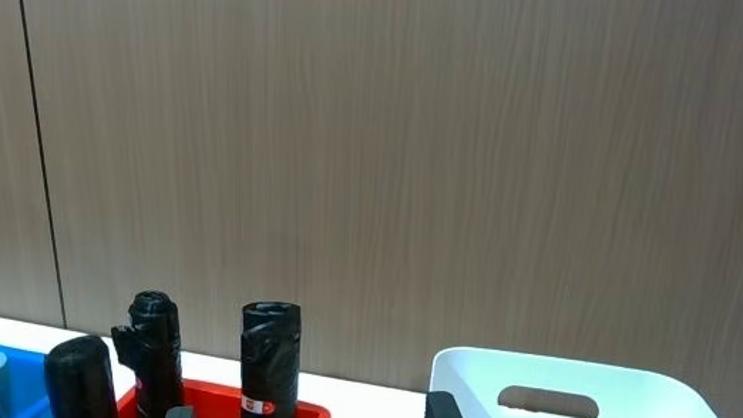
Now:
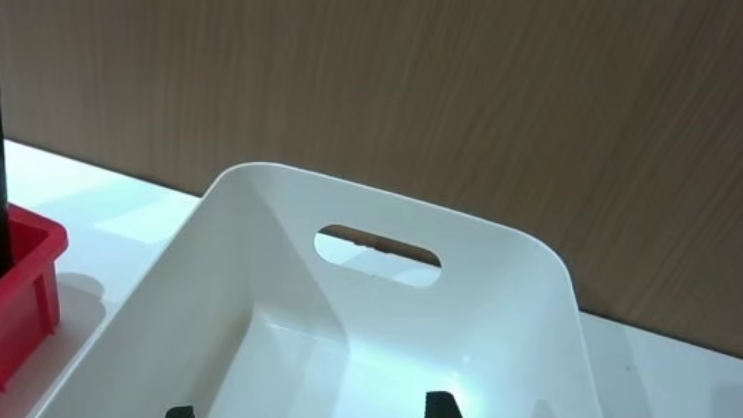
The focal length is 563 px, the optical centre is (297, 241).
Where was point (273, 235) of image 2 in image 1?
[467, 399]
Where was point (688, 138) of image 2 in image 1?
out of view
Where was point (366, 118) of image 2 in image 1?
[505, 310]
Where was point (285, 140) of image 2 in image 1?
[444, 333]
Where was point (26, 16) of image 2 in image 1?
[248, 270]
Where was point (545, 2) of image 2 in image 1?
[619, 219]
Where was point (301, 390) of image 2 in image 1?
out of view
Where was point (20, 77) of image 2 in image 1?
[238, 312]
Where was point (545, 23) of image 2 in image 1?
[623, 231]
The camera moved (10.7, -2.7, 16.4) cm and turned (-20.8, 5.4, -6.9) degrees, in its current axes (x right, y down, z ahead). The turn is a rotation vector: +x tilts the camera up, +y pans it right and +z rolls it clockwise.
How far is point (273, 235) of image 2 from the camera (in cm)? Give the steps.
Same point in image 1: (467, 399)
Lens distortion: small
With the camera's turn undone = (467, 399) rotated by (20.8, -5.4, 6.9) degrees = (398, 205)
Shift in x = 398 - 273 = 125 px
Pixels from centre = 398 - 297 = 101 px
Depth = (focal length * move right - pixels from centre * move ahead) / shift = (563 * 10.7 - 101 * 16.4) / 125 = (6024.1 - 1656.4) / 125 = 4367.7 / 125 = 34.9 cm
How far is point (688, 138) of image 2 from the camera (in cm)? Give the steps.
Same point in image 1: out of view, so can't triangulate
Depth ~ 34.9 cm
